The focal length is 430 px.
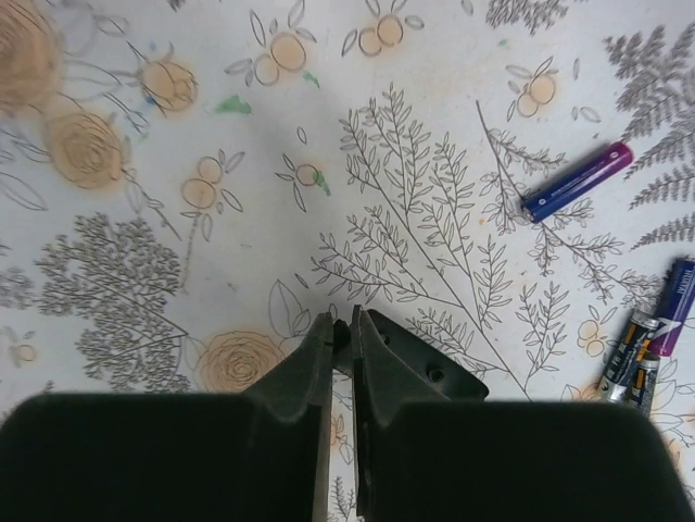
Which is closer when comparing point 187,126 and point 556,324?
point 187,126

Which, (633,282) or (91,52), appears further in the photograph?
(633,282)

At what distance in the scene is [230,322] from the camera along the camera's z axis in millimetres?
178

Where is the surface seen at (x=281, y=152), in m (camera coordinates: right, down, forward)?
(-0.025, -0.042, 0.159)

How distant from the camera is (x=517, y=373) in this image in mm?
193

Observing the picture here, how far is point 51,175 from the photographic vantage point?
157 millimetres

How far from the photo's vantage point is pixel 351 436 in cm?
19.8

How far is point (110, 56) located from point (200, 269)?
0.08m

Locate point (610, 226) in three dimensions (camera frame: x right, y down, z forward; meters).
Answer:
(0.109, -0.016, 0.175)

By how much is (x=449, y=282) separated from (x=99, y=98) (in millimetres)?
149

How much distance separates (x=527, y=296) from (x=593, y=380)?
5.7 centimetres

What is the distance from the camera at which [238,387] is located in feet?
0.61

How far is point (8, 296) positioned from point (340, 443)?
15.3 cm

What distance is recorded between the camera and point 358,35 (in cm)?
14.9

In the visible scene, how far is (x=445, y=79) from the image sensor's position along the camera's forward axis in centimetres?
15.5

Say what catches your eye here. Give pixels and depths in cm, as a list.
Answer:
- thin flat black plate (429, 368): 15.8 cm

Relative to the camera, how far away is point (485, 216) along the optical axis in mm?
171
